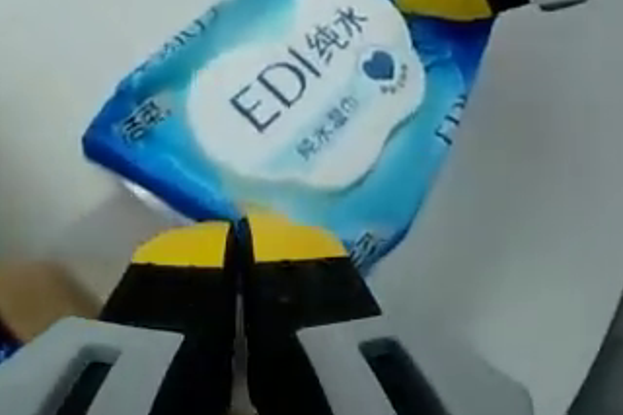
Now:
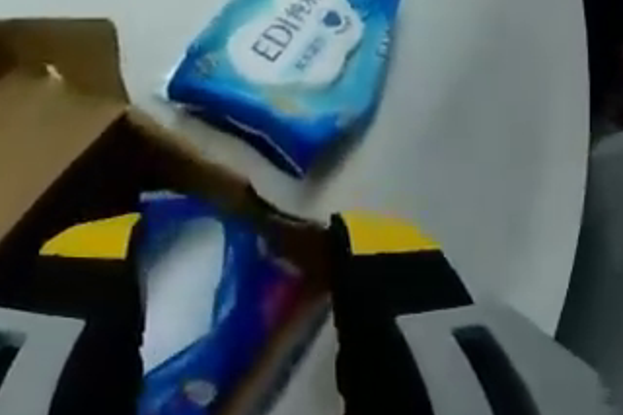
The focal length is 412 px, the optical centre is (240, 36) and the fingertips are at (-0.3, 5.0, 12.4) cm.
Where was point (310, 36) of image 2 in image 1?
[337, 92]
